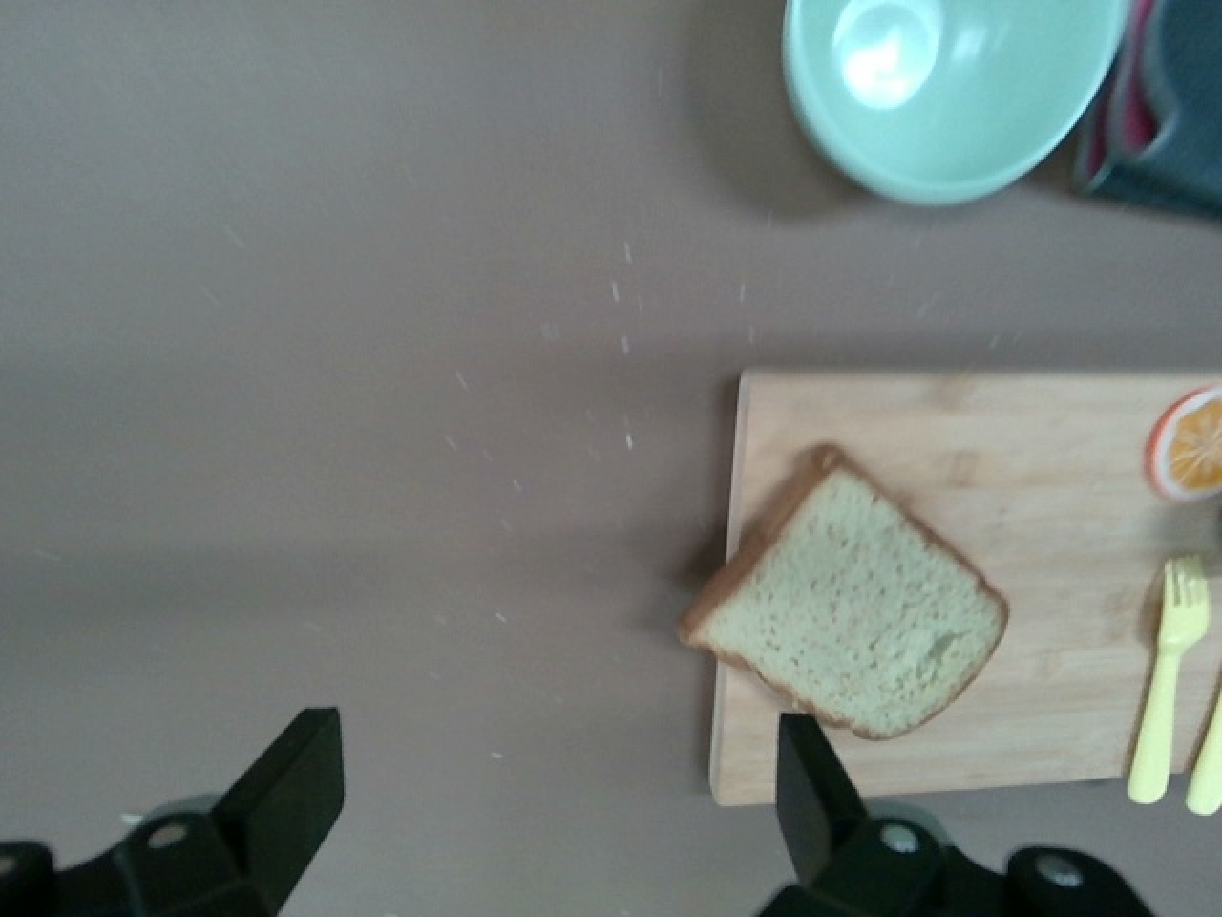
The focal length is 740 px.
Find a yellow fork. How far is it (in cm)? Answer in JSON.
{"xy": [1186, 600], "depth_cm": 38.2}
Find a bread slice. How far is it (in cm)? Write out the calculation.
Pixel: (846, 602)
Edges: (786, 698), (925, 525)
Size in pixels = sqrt((925 - 786)**2 + (698 - 525)**2) = 222 px
True size ~ 10.7 cm
Distance = focal length * true size / size in pixels = 740 * 10.7 / 222 = 35.7 cm
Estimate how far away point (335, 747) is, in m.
0.15
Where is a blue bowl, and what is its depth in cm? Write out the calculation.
Pixel: (936, 100)
Edges: (793, 102), (1089, 102)
Size in pixels = 1089 - 793 = 296 px
True size ~ 10.9 cm
Distance = focal length * true size / size in pixels = 740 * 10.9 / 296 = 27.2 cm
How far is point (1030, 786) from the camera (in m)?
0.44
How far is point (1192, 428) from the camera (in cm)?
35.4
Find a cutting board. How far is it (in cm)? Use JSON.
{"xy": [1020, 463], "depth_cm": 35.6}
